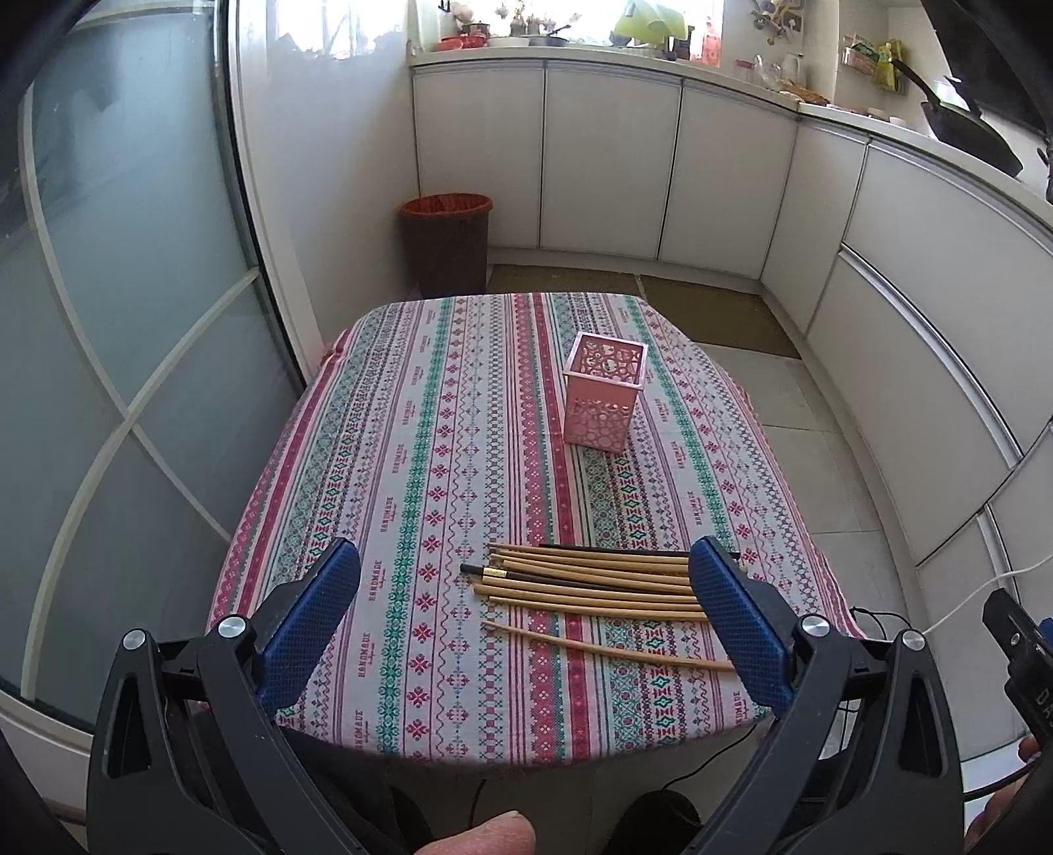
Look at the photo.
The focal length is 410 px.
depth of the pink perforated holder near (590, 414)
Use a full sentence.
Seen from the camera, the pink perforated holder near (590, 414) lies at a depth of 40.5 centimeters.
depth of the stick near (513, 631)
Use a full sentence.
Seen from the camera, the stick near (513, 631) lies at a depth of 30.0 centimeters.
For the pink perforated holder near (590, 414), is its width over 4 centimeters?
yes
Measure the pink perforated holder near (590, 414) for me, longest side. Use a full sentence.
Tip to tip, the pink perforated holder near (590, 414) measures about 11.9 centimeters.
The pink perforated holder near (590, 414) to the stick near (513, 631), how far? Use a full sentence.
Going straight from the pink perforated holder near (590, 414) to the stick near (513, 631) covers 22.0 centimeters.
